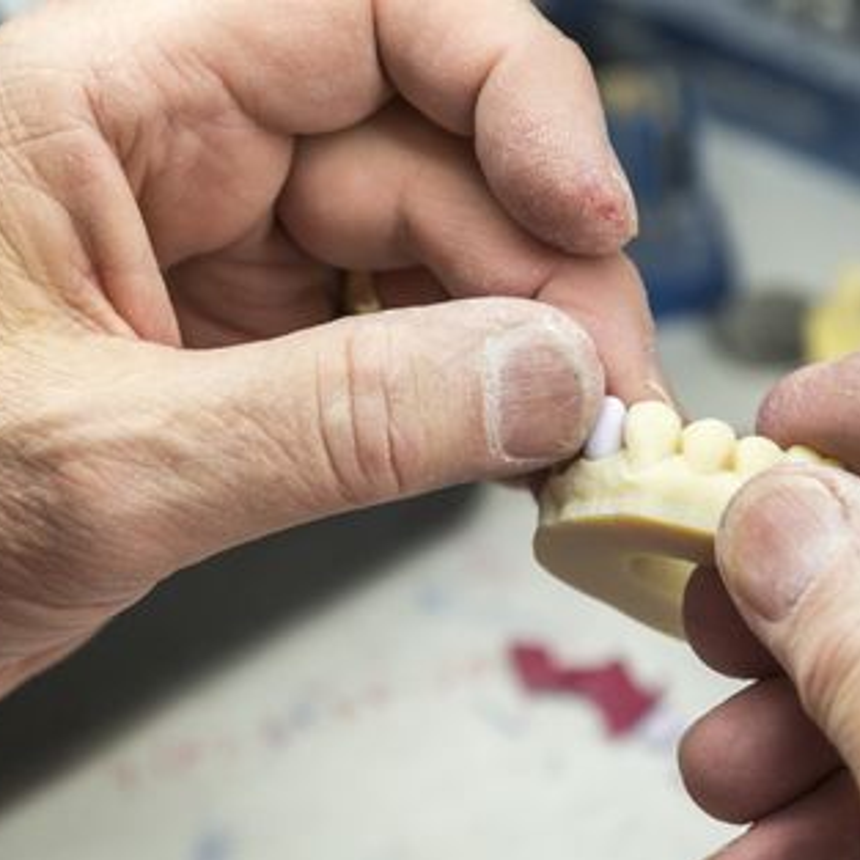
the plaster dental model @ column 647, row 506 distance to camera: 0.37m
